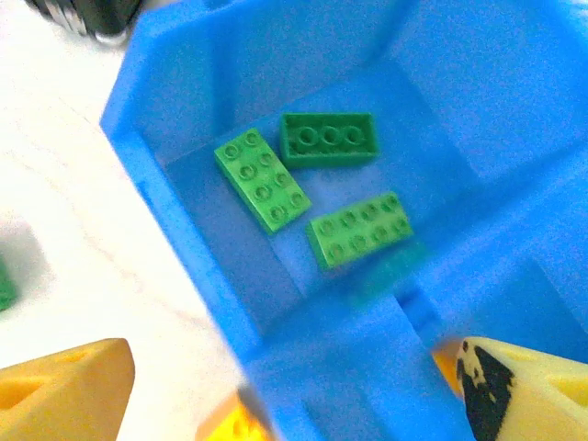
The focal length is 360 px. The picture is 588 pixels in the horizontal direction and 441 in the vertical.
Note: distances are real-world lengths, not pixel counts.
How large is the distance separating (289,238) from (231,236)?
38 millimetres

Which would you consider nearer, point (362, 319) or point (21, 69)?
point (362, 319)

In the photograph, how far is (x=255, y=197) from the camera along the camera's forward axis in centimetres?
22.2

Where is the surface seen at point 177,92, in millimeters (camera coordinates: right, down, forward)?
(-55, -64, 178)

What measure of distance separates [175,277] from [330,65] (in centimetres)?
17.4

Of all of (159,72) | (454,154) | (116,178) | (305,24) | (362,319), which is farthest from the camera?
(454,154)

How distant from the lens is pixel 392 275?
0.162 metres

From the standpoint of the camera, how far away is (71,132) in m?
0.235

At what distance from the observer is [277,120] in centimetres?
26.0

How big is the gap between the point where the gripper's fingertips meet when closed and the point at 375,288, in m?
0.075

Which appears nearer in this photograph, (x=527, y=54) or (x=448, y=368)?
(x=527, y=54)

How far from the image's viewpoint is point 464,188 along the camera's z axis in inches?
10.74

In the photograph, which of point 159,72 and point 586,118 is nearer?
point 159,72

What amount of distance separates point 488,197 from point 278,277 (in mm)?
135

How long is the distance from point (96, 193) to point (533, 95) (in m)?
0.275

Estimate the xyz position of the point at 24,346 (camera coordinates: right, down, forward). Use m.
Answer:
(-0.151, 0.071, 0.203)

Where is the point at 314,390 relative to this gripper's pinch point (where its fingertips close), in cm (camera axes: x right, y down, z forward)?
(0.8, 3.2, 5.1)

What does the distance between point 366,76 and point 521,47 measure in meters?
0.106

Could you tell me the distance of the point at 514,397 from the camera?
7.2cm

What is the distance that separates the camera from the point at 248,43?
0.177 meters

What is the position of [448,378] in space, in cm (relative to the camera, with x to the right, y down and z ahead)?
(10.6, 10.5, 23.9)

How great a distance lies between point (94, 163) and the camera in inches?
9.18

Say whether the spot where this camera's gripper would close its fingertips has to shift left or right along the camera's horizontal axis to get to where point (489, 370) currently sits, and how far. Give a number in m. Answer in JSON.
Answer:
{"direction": "right", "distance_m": 0.043}

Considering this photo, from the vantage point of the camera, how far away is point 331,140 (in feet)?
0.811

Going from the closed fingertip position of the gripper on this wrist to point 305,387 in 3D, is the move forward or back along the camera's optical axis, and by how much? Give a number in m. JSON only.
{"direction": "forward", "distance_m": 0.054}

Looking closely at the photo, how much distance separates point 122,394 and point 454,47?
0.268 meters

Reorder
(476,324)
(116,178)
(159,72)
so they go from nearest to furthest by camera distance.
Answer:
(159,72), (116,178), (476,324)
